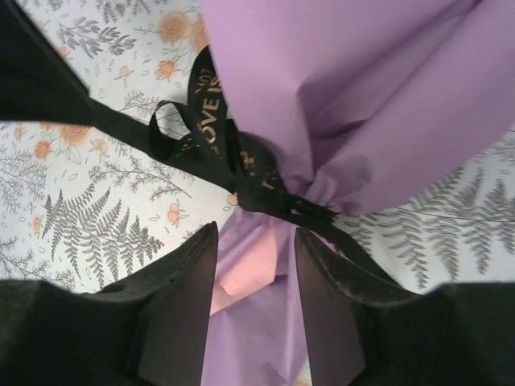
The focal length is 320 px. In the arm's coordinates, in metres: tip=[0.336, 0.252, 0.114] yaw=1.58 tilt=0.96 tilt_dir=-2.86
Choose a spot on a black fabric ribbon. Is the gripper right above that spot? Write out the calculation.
Black fabric ribbon: at (226, 157)
Where the gripper would land: (286, 225)
Offset right in the picture ≈ -0.038 m
Offset up in the picture ≈ 0.043 m
Picture right, in the arm's axes = (cos(yaw), sin(yaw)) = (cos(1.58), sin(1.58)) = (-0.009, 1.000)
Picture up, in the arm's axes = (-sin(yaw), cos(yaw)) = (-1.000, -0.009)
Move = offset right * picture right + offset up * picture up = -0.038 * (-0.009, 1.000) + 0.043 * (-1.000, -0.009) = (-0.043, -0.038) m
New position = tip + move = (0.336, 0.252) + (-0.043, -0.038) = (0.293, 0.214) m
Distance to move = sqrt((-0.043)^2 + (-0.038)^2) = 0.057 m
Lined up (within 0.02 m)? 0.057 >= 0.02, so no
